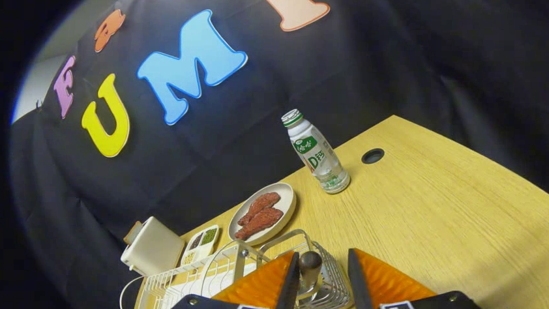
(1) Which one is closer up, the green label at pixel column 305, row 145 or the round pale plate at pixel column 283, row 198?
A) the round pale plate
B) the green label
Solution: B
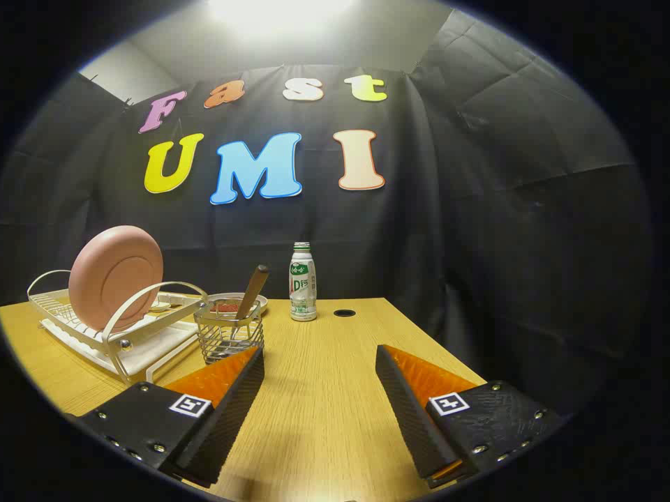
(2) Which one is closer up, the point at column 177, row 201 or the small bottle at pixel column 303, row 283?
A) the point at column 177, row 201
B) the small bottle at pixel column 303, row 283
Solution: B
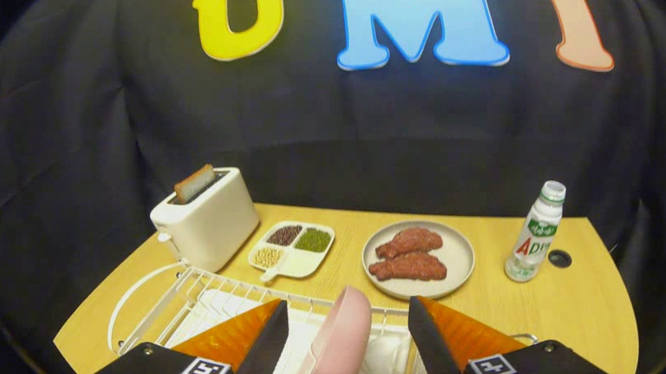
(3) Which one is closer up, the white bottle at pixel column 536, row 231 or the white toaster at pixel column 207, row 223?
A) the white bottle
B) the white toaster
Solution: A
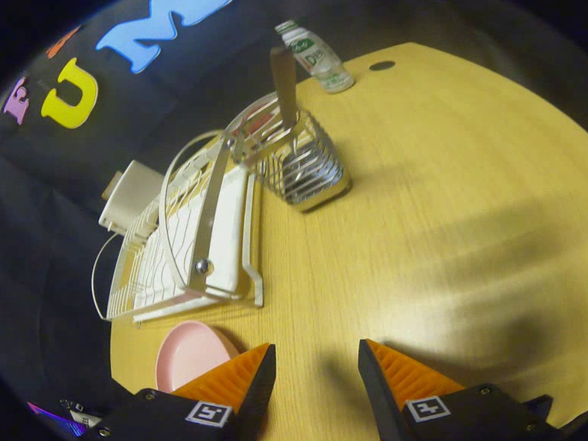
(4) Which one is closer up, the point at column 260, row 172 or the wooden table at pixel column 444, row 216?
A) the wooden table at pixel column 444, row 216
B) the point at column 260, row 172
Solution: A
